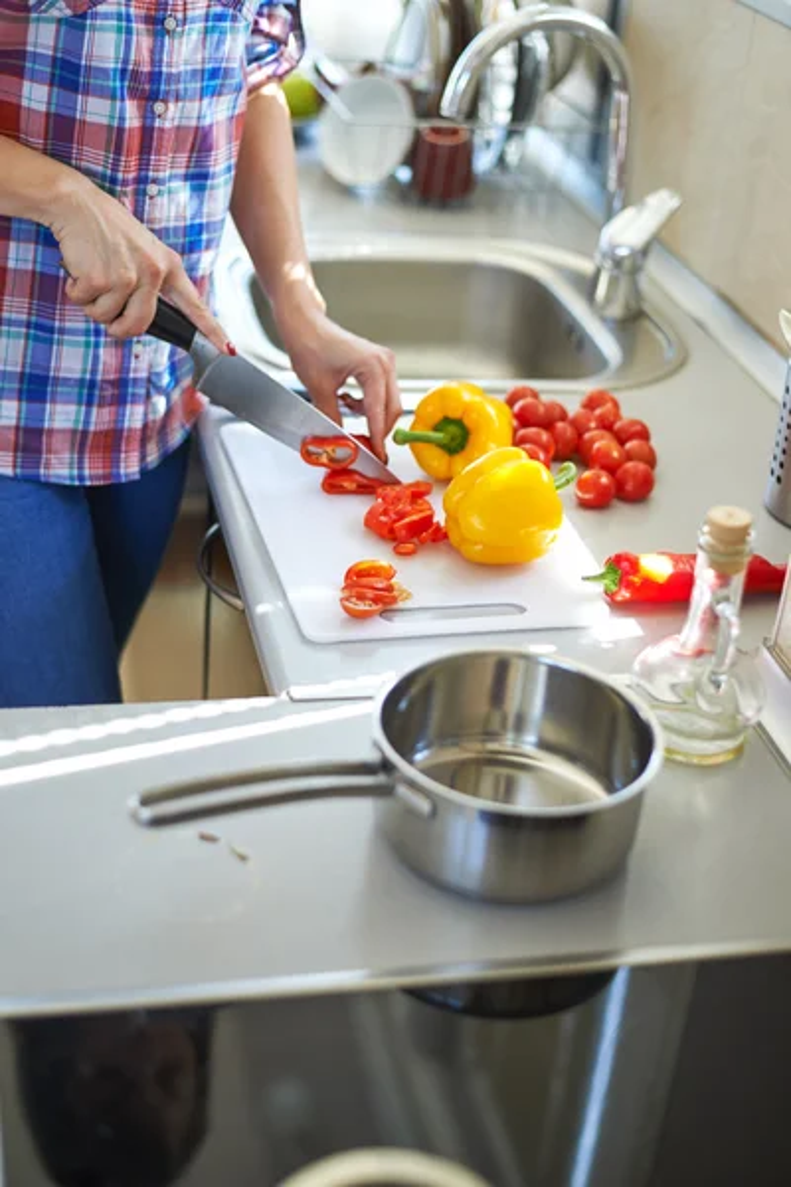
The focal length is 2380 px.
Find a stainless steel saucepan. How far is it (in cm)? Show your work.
Pixel: (477, 776)
Edges: (133, 804), (659, 764)
Size in the image = √((659 − 133)² + (804 − 764)²) = 528 px
Real size ≈ 33.2 cm
Distance from the camera = focal length × real size / size in the image = 2380 × 33.2 / 528 = 149.7 cm
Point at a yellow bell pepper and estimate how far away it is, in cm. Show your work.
Pixel: (505, 507)
Edges: (447, 537), (576, 471)
Size in the image = √((576 − 447)² + (537 − 471)²) = 145 px
Real size ≈ 10.8 cm
Distance from the camera = focal length × real size / size in the image = 2380 × 10.8 / 145 = 177.3 cm
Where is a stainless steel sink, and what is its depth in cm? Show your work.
Pixel: (463, 317)
Edges: (218, 285), (677, 341)
Size in the image = √((677 − 218)² + (341 − 285)²) = 462 px
Real size ≈ 47.8 cm
Distance from the camera = focal length × real size / size in the image = 2380 × 47.8 / 462 = 246.2 cm
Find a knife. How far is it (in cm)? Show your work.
Pixel: (256, 392)
Edges: (153, 321), (398, 481)
Size in the image = √((398 − 153)² + (481 − 321)²) = 293 px
Real size ≈ 22.9 cm
Distance from the camera = focal length × real size / size in the image = 2380 × 22.9 / 293 = 186.0 cm
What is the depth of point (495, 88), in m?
2.616
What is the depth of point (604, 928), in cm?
142.5
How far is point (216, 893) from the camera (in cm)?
142.9
